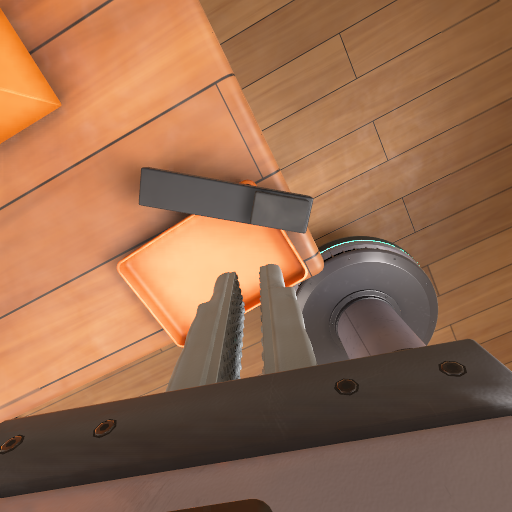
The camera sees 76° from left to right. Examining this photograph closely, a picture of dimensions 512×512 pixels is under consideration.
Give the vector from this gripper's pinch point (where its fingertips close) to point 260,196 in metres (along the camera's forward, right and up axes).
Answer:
(0.102, 0.006, 0.071)

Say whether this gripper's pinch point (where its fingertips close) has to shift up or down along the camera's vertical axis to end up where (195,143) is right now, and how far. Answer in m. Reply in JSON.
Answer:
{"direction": "up", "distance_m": 0.130}

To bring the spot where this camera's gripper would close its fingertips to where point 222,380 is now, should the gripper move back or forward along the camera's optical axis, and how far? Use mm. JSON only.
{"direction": "back", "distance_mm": 86}

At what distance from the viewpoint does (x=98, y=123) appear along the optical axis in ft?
1.04

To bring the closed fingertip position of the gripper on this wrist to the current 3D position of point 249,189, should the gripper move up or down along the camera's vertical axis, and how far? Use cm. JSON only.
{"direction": "up", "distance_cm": 7.9}

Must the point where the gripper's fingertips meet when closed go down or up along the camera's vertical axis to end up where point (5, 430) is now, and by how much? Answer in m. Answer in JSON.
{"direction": "down", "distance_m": 0.021}

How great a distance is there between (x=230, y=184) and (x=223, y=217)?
0.102 feet

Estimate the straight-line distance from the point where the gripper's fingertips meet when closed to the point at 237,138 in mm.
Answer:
193

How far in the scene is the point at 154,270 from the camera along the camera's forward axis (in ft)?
1.18

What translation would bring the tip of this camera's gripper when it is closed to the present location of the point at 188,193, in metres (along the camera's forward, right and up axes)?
(0.113, -0.060, 0.076)

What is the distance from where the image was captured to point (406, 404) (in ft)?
0.19

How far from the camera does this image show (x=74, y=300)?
37.2cm

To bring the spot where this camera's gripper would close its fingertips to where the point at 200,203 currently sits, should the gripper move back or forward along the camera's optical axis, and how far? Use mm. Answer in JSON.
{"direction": "forward", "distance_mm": 116}

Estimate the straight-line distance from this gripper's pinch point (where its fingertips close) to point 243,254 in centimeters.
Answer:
17.0

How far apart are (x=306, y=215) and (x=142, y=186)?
0.498 ft

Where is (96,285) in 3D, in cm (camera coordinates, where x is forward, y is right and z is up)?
(36.7, -18.1, -3.3)

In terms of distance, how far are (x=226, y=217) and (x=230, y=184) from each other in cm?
3.1

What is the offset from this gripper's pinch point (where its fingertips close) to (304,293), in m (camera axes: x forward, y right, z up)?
(0.679, 0.132, -0.082)

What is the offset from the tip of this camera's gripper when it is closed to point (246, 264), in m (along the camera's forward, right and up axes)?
(0.172, -0.008, 0.009)

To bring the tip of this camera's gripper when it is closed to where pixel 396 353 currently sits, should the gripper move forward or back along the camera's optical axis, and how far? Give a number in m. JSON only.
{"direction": "back", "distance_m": 0.114}
